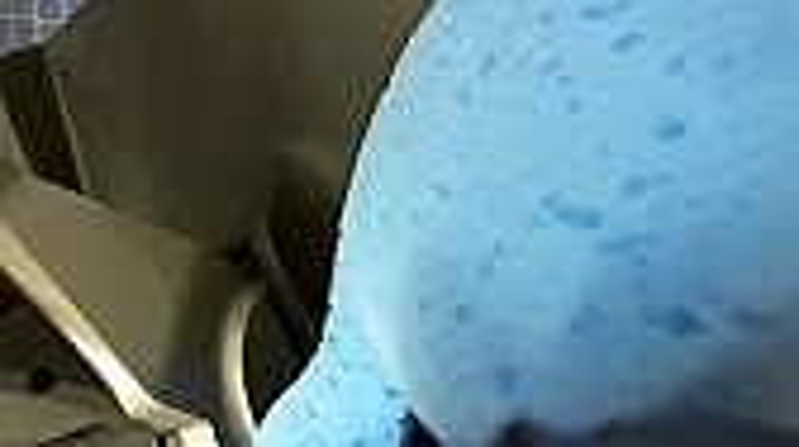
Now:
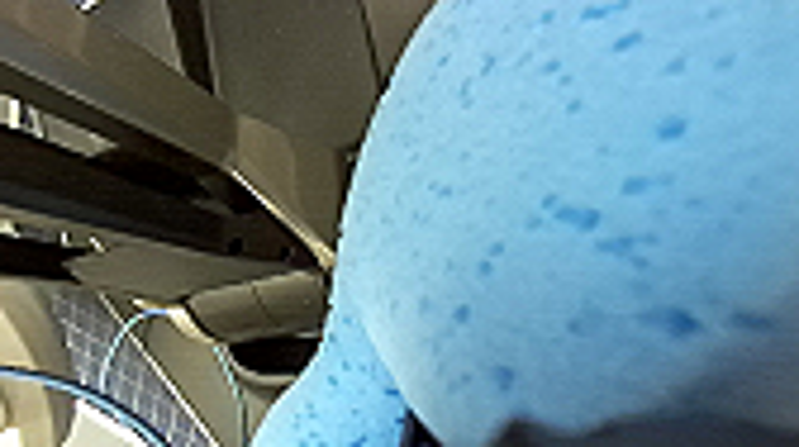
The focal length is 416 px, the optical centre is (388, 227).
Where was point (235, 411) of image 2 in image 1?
out of view
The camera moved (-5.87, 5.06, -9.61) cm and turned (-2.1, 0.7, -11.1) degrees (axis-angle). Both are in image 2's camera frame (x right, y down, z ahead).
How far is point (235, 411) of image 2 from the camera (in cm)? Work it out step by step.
Match in image 1: out of view, so can't triangulate
Depth by eye ≈ 43.7 cm
